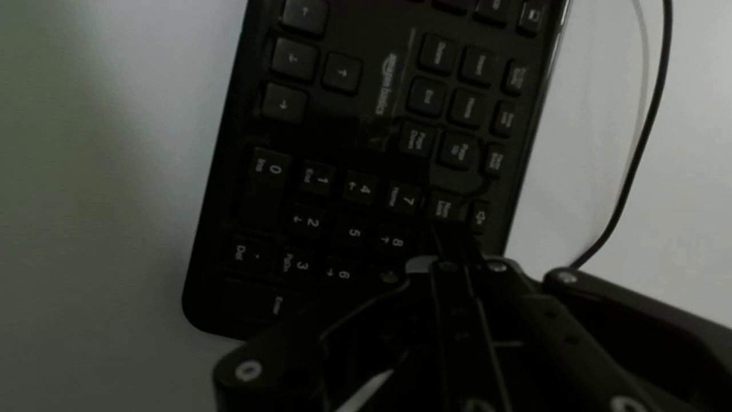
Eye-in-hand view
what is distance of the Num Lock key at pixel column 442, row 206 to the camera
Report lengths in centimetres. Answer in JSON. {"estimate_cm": 18.7}
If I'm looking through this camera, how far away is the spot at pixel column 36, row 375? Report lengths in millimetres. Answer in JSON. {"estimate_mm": 180}
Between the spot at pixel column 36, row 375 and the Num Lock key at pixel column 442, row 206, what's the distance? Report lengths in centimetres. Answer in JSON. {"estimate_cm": 19.0}
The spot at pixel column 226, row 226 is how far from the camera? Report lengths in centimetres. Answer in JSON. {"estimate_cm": 17.8}
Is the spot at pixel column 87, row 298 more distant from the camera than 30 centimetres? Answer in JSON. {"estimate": false}
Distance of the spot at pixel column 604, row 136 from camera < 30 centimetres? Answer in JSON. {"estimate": true}
